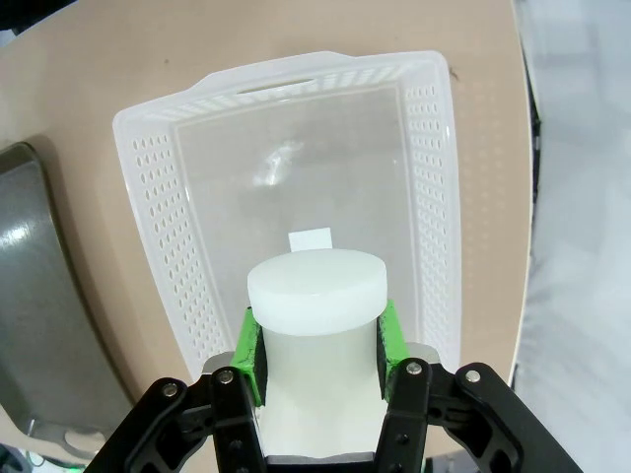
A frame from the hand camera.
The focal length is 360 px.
How far is it from the spot at [59, 105] over to the spot at [104, 370]? Give it in cm. 28.9cm
Does the spot at [59, 105] lie beyond 10cm of the camera? Answer yes or no. yes
How far back from the lens is the spot at [474, 236]? Give it in cm. 30.8cm
does the spot at [85, 178] sit further than 60cm away from the lens
Answer yes or no. no
